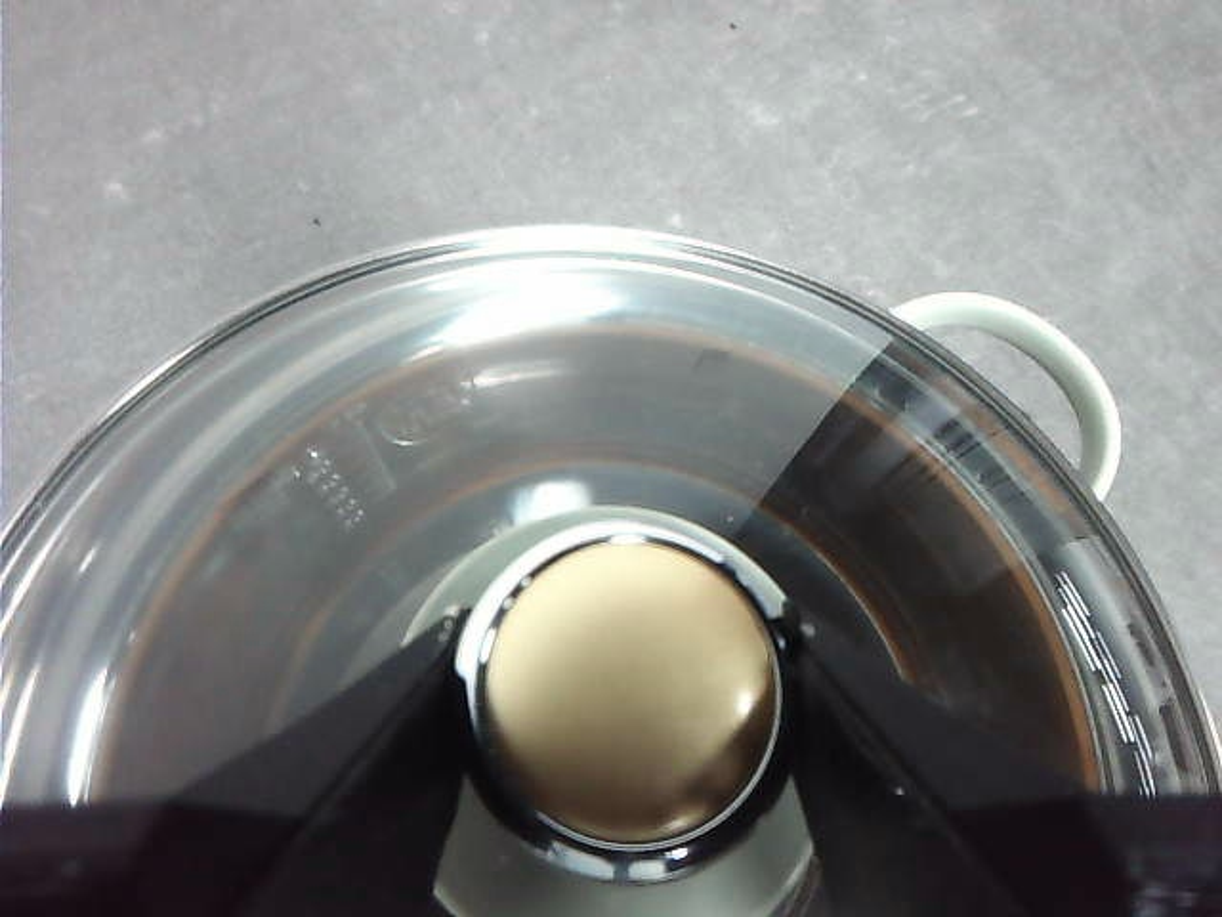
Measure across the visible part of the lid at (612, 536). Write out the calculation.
Physical size ≈ 22.9 cm
Opposite edges: (16, 521), (1127, 550)
Size in the image = √((1127 − 16)² + (550 − 521)²) = 1111 px
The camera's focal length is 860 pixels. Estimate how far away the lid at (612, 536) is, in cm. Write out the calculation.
Depth = focal length × physical size / size in the image = 860 × 22.9 / 1111 = 17.7 cm
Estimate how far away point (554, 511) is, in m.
0.20
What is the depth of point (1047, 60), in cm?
41.8
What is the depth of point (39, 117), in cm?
39.3
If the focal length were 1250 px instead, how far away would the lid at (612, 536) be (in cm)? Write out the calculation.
Depth = focal length × physical size / size in the image = 1250 × 22.9 / 1111 = 25.8 cm
